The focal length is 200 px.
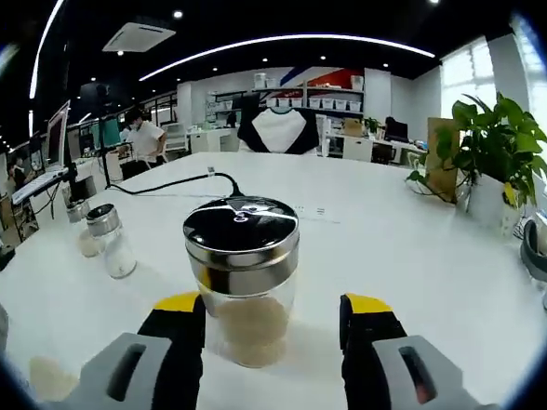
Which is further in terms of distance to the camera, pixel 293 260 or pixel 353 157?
pixel 353 157

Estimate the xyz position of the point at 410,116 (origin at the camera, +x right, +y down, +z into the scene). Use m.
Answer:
(3.344, -2.170, 3.559)

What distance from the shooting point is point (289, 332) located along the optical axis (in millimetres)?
146

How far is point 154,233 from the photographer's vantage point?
0.28m

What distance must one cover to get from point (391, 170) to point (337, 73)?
4.69m

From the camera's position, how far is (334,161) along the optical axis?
2.628 ft

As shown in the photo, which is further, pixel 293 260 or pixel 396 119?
pixel 396 119

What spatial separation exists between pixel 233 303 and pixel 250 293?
0.01m

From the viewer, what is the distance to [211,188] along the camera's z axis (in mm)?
483

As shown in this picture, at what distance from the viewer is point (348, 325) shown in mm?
74

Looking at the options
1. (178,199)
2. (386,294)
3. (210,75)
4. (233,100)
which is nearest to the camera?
(386,294)

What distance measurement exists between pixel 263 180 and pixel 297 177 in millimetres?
105

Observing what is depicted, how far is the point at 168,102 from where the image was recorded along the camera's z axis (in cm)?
497.3

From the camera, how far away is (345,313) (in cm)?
8.5

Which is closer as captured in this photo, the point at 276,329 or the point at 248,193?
the point at 276,329

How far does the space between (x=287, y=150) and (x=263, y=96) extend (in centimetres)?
440.5

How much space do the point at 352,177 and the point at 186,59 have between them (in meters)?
4.50

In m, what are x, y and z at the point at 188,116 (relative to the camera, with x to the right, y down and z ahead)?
(-2.609, -2.728, 5.191)

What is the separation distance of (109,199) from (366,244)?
0.65 meters

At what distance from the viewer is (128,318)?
0.442ft

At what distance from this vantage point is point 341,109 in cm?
400.6

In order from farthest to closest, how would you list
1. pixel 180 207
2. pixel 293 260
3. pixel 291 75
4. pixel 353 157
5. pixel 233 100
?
pixel 291 75 > pixel 233 100 > pixel 353 157 > pixel 180 207 > pixel 293 260

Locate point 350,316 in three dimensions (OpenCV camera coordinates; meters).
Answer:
(0.037, 0.054, 0.078)
